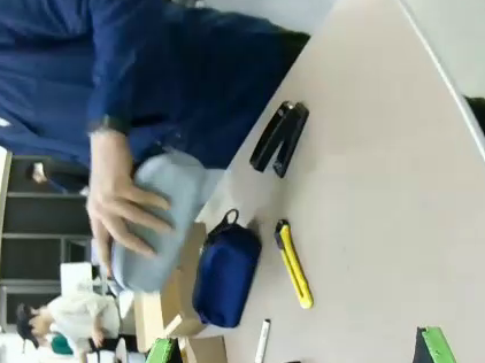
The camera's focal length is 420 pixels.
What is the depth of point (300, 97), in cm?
61.0
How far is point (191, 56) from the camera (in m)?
0.72
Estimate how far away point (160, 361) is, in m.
0.13
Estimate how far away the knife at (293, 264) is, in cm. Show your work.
Real size ≈ 14.2 cm
Endpoints: (279, 220), (307, 308)
Apparent size = √((307 - 279)² + (308 - 220)²) = 92 px
Distance = focal length × real size / apparent size = 420 × 14.2 / 92 = 64.8 cm
